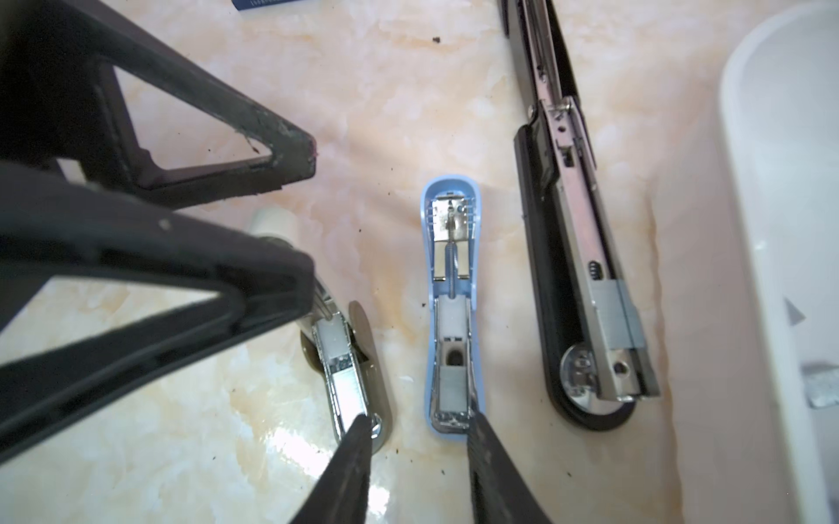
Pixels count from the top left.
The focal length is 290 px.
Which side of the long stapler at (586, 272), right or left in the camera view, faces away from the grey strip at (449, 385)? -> Right
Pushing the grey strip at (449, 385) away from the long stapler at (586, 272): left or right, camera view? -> Left
